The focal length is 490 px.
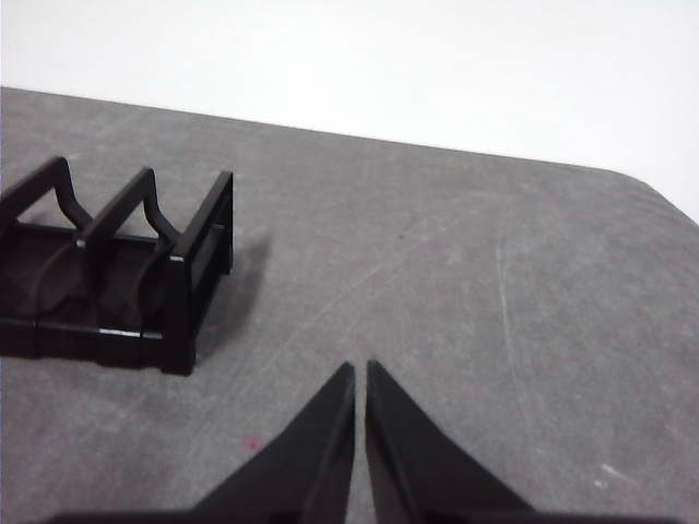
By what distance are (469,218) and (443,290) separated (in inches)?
5.89

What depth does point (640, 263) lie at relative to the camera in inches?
19.14

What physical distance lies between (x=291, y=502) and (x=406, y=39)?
650mm

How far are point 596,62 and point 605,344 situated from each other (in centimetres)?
44.3

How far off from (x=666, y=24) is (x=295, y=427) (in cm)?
73.8

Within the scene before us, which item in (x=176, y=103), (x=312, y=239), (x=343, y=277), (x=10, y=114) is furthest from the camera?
(x=176, y=103)

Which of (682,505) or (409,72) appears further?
(409,72)

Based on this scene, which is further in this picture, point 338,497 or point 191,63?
point 191,63

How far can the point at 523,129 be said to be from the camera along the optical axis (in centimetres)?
69.3

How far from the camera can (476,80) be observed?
0.657 meters

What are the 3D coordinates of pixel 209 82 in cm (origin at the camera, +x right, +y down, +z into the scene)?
(-20.0, -24.0, 66.5)

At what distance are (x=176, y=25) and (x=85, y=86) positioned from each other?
0.159 m

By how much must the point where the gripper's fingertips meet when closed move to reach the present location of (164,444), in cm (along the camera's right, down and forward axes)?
(-9.6, 6.1, 12.0)

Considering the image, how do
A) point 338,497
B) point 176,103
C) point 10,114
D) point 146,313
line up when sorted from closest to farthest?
1. point 338,497
2. point 146,313
3. point 10,114
4. point 176,103

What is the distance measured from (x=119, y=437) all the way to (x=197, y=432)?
0.119ft

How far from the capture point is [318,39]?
63.4 centimetres

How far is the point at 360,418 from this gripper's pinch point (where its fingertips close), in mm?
162

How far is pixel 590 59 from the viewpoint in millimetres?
641

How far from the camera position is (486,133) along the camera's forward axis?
2.285 feet

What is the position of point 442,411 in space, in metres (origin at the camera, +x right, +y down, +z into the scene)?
(0.049, 0.088, 0.287)

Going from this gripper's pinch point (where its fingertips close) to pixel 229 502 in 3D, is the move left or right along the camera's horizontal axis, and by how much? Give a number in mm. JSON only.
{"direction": "left", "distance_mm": 19}

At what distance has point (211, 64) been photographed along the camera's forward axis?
653 mm

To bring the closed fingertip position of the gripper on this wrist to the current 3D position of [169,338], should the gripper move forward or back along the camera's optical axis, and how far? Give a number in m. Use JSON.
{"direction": "forward", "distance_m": 0.146}

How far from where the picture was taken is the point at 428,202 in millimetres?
540

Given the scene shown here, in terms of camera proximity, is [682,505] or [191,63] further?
[191,63]

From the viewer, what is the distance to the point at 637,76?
25.67 inches

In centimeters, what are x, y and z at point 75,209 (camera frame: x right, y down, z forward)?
(-19.5, -3.6, 34.2)
